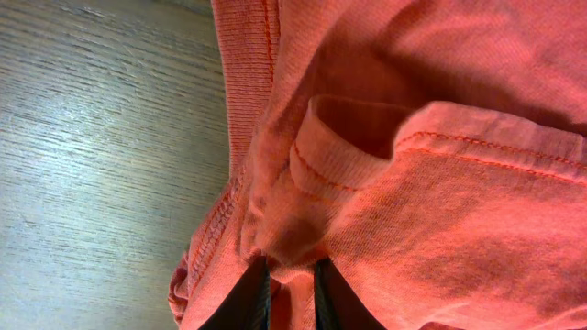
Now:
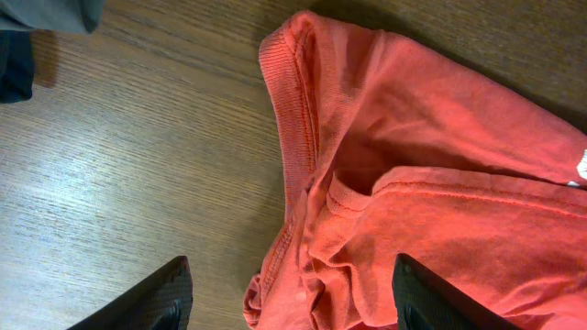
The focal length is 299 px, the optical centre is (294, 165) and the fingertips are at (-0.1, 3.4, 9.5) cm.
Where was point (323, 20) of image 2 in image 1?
out of view
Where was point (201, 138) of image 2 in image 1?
[144, 113]
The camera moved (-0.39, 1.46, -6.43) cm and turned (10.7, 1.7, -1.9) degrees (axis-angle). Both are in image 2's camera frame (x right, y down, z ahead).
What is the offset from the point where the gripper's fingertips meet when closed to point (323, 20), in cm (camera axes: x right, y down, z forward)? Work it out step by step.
Match in image 1: out of view, so can't triangulate
Depth by eye: about 13.3 cm
Right of the camera = (x - centre x) * depth / focal length = (323 - 294) * 13.3 / 299 = 1.3 cm
Down from the camera = (y - centre y) * depth / focal length = (20 - 165) * 13.3 / 299 = -6.4 cm
Offset = (right, down, depth) - fingertips = (1.3, -6.4, 13.3) - (-0.1, 3.4, 9.5) = (1.4, -9.8, 3.8) cm
Between the fingers? no
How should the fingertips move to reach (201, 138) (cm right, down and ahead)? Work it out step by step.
Match in image 1: (144, 113)
Lens distortion: small
Without the rotation = (144, 113) rotated by (-10.7, -1.7, 1.9) degrees = (136, 164)
Parallax in x = 136 - 201 = -65 px
Pixels from centre = 136 - 294 = -158 px
Depth = (focal length * move right - pixels from centre * move ahead) / parallax = (299 * (-0.39) - (-158) * (-6.43)) / (-65) = (-116.61 - 1015.94) / (-65) = -1132.55 / (-65) = 17.4 cm
Right of the camera = (x - centre x) * depth / focal length = (201 - 294) * 17.4 / 299 = -5.4 cm
Down from the camera = (y - centre y) * depth / focal length = (138 - 165) * 17.4 / 299 = -1.6 cm
Offset = (right, down, depth) - fingertips = (-5.4, -1.6, 17.4) - (-0.1, 3.4, 9.5) = (-5.3, -5.0, 7.9) cm
Between the fingers? no
